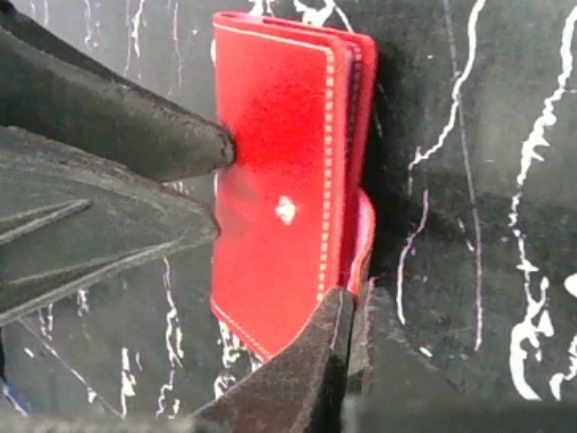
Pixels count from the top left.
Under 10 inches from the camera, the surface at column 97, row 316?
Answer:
nope
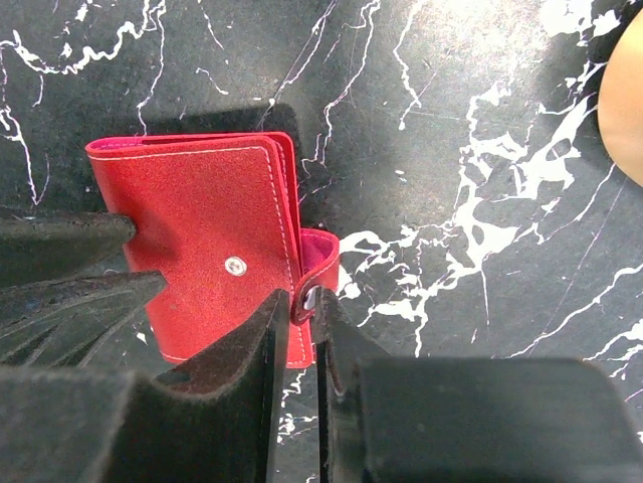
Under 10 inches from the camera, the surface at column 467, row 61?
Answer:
yep
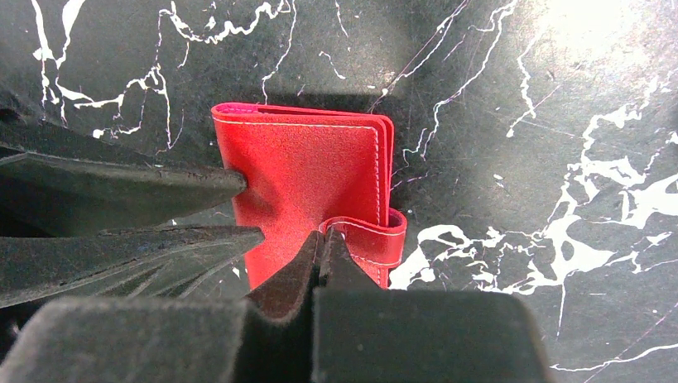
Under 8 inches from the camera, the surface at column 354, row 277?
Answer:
yep
